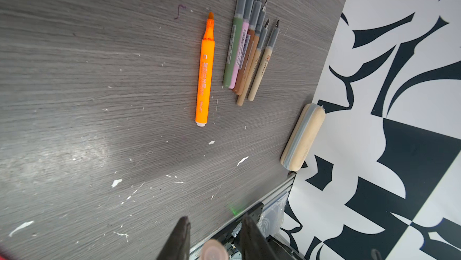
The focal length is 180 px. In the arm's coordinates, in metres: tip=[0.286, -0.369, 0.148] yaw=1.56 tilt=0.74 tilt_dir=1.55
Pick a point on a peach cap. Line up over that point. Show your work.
Peach cap: at (212, 258)
Where the gripper would land: (124, 133)
Error right in the image ≈ -0.004 m
Error up in the image ≈ -0.015 m
Image right, in the arm's axes = (cos(yaw), sin(yaw)) = (cos(1.56), sin(1.56)) = (0.011, 1.000)
Image up, in the arm's axes = (-sin(yaw), cos(yaw)) = (-1.000, 0.011)
Move = error right × image right + error up × image up = -0.004 × (0.011, 1.000) + (-0.015) × (-1.000, 0.011) = (0.015, -0.004) m
Goal = tip + move = (0.286, -0.369) + (0.015, -0.004) = (0.301, -0.373) m
Length of the move = √(0.015² + (-0.004)²) = 0.016 m
Lined up to begin with (within 0.02 m)? 0.016 < 0.02, so yes
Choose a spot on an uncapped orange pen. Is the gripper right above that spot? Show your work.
Uncapped orange pen: at (205, 71)
Where the gripper would land: (124, 133)
Error right in the image ≈ 0.095 m
Error up in the image ≈ 0.049 m
Image right, in the arm's axes = (cos(yaw), sin(yaw)) = (cos(1.56), sin(1.56)) = (0.011, 1.000)
Image up, in the arm's axes = (-sin(yaw), cos(yaw)) = (-1.000, 0.011)
Move = error right × image right + error up × image up = 0.095 × (0.011, 1.000) + 0.049 × (-1.000, 0.011) = (-0.048, 0.096) m
Goal = tip + move = (0.286, -0.369) + (-0.048, 0.096) = (0.238, -0.273) m
Length of the move = √((-0.048)² + 0.096²) = 0.107 m
Lined up (within 0.02 m)? 0.107 ≥ 0.02, so no
